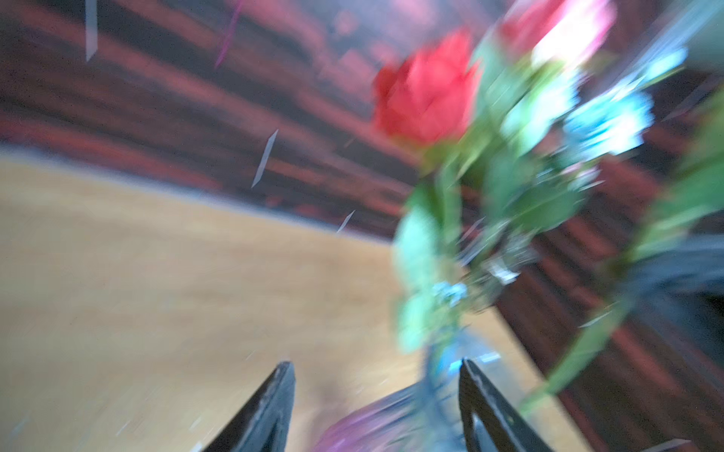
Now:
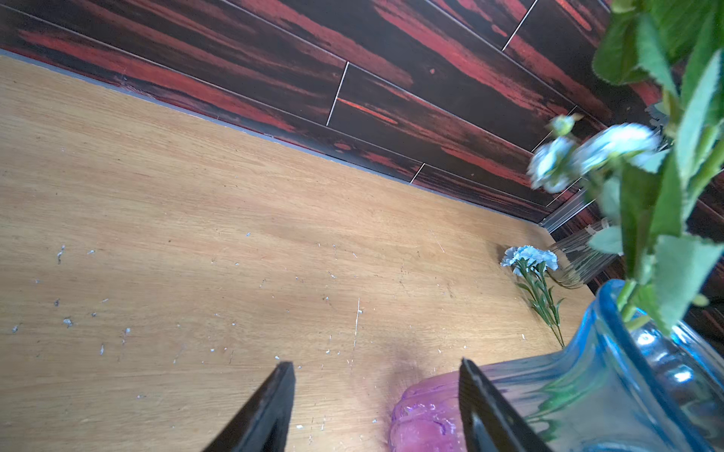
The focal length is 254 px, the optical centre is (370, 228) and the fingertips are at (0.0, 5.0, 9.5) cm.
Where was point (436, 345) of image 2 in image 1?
[358, 383]
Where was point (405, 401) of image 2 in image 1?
[325, 441]
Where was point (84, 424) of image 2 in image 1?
out of view
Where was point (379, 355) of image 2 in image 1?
[304, 402]
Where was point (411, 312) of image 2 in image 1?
[334, 356]
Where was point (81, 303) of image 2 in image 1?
out of view
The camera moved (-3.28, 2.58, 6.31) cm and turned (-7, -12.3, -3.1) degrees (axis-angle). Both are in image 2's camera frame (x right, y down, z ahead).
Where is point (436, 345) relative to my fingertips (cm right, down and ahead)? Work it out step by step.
Match in image 1: (358, 383)
Lens distortion: small
Without the rotation = (358, 383) rotated by (7, 12.3, 3.1) degrees = (405, 345)
Parallax in x = 405 - 436 = -31 px
Pixels from centre = 405 - 370 = 35 px
Depth = (focal length × move right - pixels from centre × move ahead) / parallax = (254 × (-3.28) - 35 × 6.31) / (-31) = (-833.12 - 220.85) / (-31) = -1053.97 / (-31) = 34.0 cm
Right of the camera ≈ 8.8 cm
Down from the camera ≈ 14.5 cm
From the fingertips = (right, down, depth) - fingertips = (8.8, 14.5, 34.0) - (0.0, 5.0, 9.5) = (8.8, 9.5, 24.5) cm
Would the fingertips close on that exact spot? no
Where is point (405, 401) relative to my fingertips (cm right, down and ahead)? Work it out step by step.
Match in image 1: (325, 441)
Lens distortion: small
Without the rotation = (325, 441) rotated by (7, 12.3, 3.1) degrees = (372, 389)
Parallax in x = 372 - 405 = -33 px
Pixels from centre = 372 - 370 = 2 px
Depth = (focal length × move right - pixels from centre × move ahead) / parallax = (254 × (-3.28) - 2 × 6.31) / (-33) = (-833.12 - 12.62) / (-33) = -845.74 / (-33) = 25.6 cm
Right of the camera ≈ 3.5 cm
Down from the camera ≈ 16.3 cm
From the fingertips = (right, down, depth) - fingertips = (3.5, 16.3, 25.6) - (0.0, 5.0, 9.5) = (3.5, 11.3, 16.1) cm
Would the fingertips close on that exact spot? no
